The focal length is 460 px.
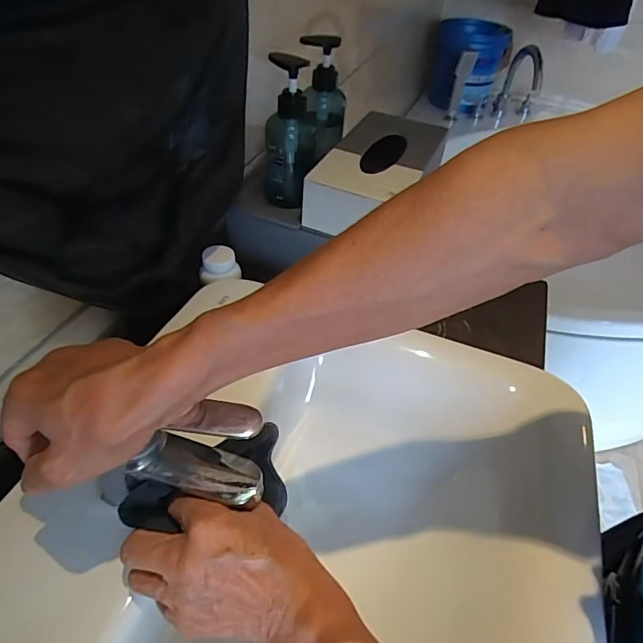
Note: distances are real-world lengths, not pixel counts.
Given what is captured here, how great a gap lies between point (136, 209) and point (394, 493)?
1.226 ft

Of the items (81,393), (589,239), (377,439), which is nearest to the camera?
(589,239)

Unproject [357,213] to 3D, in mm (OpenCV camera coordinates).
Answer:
(44, -129, 549)

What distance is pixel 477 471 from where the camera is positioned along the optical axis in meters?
0.459

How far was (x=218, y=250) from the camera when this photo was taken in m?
0.566

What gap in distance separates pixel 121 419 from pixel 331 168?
0.407 meters

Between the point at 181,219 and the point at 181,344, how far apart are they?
0.856 ft

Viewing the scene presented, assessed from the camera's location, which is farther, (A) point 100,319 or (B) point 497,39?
(B) point 497,39

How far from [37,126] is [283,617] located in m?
0.318

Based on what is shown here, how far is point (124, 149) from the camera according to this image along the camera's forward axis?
365 millimetres

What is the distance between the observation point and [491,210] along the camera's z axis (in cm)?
21.2

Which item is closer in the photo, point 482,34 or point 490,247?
point 490,247

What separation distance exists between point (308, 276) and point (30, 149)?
7.16 inches

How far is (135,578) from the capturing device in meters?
0.292

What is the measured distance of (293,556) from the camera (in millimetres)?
285

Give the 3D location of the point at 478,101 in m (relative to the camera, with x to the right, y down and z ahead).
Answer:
(0.586, -0.816, 1.707)

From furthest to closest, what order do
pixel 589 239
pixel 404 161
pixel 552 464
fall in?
1. pixel 404 161
2. pixel 552 464
3. pixel 589 239

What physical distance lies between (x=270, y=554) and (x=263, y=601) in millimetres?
25

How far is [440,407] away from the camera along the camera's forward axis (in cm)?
50.7

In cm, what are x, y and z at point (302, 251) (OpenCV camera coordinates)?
(-2.4, -9.1, 59.9)

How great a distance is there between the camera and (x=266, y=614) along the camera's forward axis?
10.56 inches

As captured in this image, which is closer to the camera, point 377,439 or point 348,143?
point 377,439

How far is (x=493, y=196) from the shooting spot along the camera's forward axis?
0.210 metres
